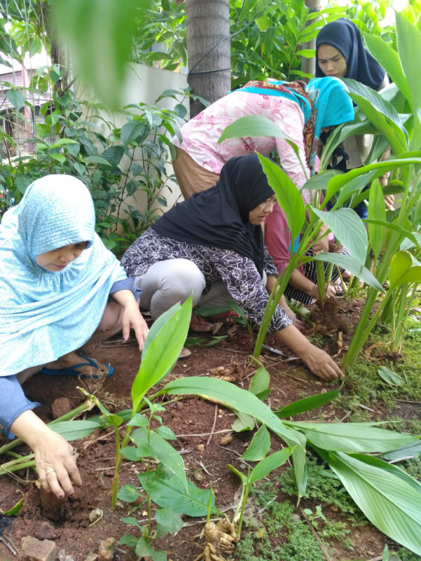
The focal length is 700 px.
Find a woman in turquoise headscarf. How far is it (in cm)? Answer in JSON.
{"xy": [276, 108], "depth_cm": 264.1}
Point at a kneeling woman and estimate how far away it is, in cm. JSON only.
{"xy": [218, 255], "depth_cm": 241.5}
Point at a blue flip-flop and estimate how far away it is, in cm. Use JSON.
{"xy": [75, 370], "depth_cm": 221.4}
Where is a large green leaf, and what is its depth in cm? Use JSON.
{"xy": [230, 401], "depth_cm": 151.5}
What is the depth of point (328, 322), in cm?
254.9
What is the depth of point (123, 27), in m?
1.03
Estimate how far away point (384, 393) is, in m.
2.20
